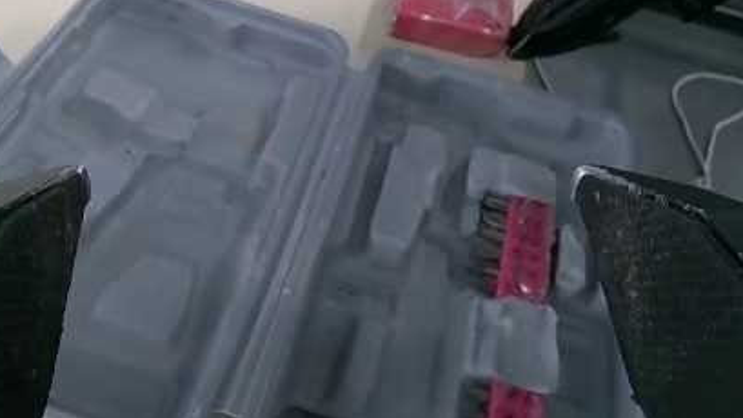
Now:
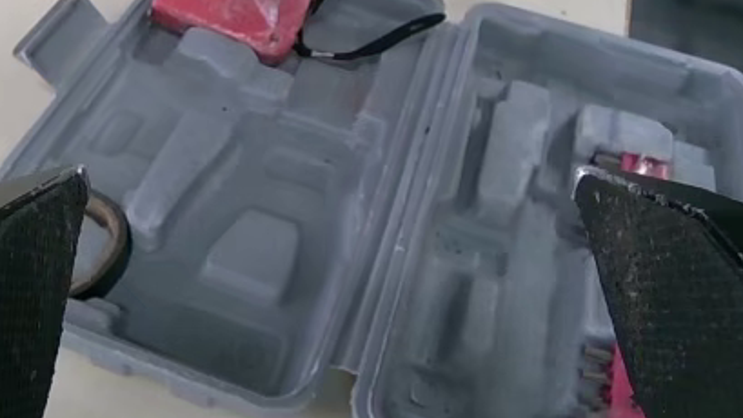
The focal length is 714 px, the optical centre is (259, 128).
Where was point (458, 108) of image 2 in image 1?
[355, 151]
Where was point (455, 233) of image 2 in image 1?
[345, 275]
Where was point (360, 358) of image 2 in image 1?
[242, 402]
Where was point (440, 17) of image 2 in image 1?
[344, 62]
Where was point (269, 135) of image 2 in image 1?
[170, 177]
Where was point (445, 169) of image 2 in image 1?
[339, 213]
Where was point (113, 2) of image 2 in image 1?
[23, 42]
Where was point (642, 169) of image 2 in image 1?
[527, 212]
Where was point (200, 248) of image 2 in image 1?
[93, 291]
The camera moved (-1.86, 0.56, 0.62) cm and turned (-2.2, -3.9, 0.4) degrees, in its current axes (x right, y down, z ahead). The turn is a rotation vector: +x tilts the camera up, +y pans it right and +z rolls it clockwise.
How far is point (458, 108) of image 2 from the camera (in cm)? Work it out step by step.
Same point in image 1: (355, 151)
Lens distortion: small
Corrected for the turn = (355, 151) rotated by (2.2, 3.9, -0.4) degrees = (405, 123)
Disparity in x = 405 - 458 = -53 px
Pixels from centre = 405 - 259 = 146 px
Depth = (focal length * move right - pixels from centre * move ahead) / disparity = (714 * (-1.86) - 146 * 0.62) / (-53) = (-1328.04 - 90.52) / (-53) = -1418.56 / (-53) = 26.8 cm
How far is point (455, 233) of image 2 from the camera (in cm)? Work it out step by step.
Same point in image 1: (345, 275)
Lens distortion: small
Corrected for the turn = (345, 275) rotated by (2.2, 3.9, -0.4) degrees = (395, 247)
Disparity in x = 395 - 455 = -60 px
Pixels from centre = 395 - 259 = 136 px
Depth = (focal length * move right - pixels from centre * move ahead) / disparity = (714 * (-1.86) - 136 * 0.62) / (-60) = (-1328.04 - 84.32) / (-60) = -1412.36 / (-60) = 23.5 cm
